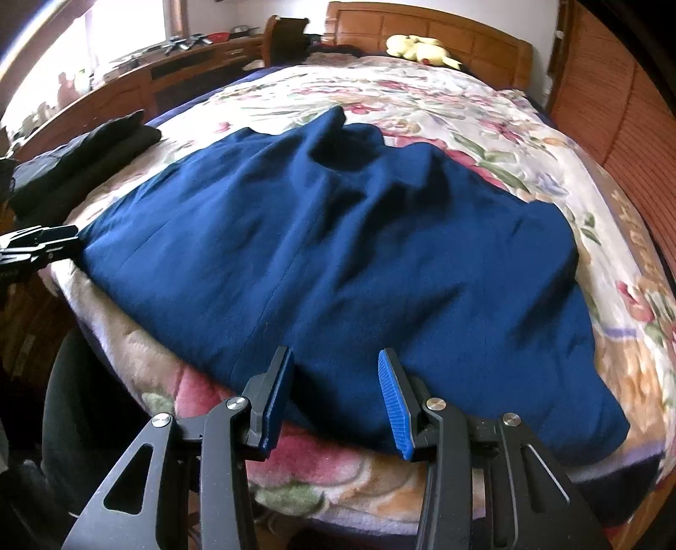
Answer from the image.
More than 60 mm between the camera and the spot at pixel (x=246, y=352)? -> Yes
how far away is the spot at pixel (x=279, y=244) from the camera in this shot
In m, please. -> Approximately 0.170 m
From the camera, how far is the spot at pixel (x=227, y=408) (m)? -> Approximately 0.071 m
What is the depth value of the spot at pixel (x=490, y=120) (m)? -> Approximately 0.563 m
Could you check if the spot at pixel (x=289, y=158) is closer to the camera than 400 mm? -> Yes
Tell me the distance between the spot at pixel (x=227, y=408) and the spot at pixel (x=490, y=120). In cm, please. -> Approximately 88.7 cm
